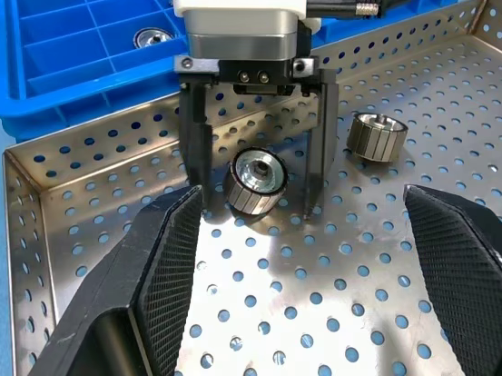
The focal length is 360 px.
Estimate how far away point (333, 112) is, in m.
0.19
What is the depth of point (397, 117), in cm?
26.1
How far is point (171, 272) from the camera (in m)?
0.07
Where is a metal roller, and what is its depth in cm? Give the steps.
Location: (378, 135)
Edge pixels: (350, 130), (401, 145)
Apparent size = √((401 − 350)² + (145 − 130)²) = 53 px
Real size ≈ 3.2 cm
Distance from the camera = focal length × real size ÷ apparent size = 360 × 3.2 ÷ 53 = 21.7 cm
